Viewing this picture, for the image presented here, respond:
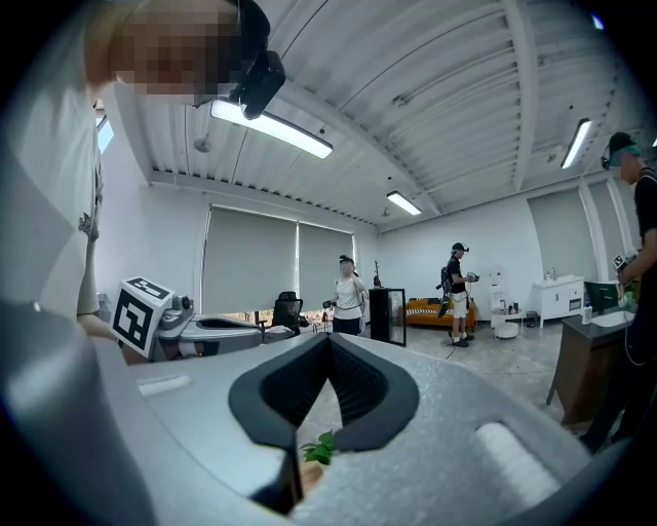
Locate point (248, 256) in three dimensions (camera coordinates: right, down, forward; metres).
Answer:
(-1.460, -0.024, 2.603)

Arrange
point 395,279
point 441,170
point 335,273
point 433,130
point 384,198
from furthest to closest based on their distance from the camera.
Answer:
point 395,279 > point 335,273 > point 384,198 > point 441,170 > point 433,130

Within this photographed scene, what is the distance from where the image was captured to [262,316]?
260.2 cm

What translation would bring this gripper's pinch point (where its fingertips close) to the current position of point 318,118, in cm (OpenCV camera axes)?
(-9.4, -131.9, 101.8)

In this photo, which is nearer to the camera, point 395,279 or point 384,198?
point 384,198

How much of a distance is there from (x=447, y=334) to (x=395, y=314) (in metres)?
1.246

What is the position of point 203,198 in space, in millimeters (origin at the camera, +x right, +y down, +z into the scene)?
(-2075, -970, 2039)

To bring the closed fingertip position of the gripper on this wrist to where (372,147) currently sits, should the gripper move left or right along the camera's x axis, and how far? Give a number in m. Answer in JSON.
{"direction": "right", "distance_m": 0.478}

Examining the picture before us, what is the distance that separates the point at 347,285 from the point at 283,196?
212.3 centimetres

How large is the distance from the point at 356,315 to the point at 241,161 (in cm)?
257.3

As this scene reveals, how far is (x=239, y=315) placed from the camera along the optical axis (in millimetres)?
2350

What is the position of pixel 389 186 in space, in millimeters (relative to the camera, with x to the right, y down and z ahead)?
(1080, -1287, 2549)

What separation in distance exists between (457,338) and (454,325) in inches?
9.88

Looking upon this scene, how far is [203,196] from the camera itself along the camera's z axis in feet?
6.694

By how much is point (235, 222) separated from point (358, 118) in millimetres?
2477

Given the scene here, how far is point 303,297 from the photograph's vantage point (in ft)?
10.383

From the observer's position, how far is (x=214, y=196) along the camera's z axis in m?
2.150

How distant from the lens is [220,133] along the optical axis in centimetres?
124.1

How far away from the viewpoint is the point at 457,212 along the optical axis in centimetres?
305.3

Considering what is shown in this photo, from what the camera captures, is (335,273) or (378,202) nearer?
(378,202)

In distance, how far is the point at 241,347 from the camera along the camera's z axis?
0.154 meters

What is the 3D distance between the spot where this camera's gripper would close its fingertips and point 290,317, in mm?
2708

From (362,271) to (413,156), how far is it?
299.7 centimetres

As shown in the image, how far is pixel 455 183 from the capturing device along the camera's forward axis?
2243mm

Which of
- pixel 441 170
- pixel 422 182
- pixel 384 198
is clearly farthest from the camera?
pixel 384 198

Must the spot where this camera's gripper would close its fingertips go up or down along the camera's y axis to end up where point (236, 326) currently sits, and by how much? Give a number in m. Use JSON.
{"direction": "down", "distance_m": 0.044}

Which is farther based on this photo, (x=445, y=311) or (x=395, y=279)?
(x=395, y=279)
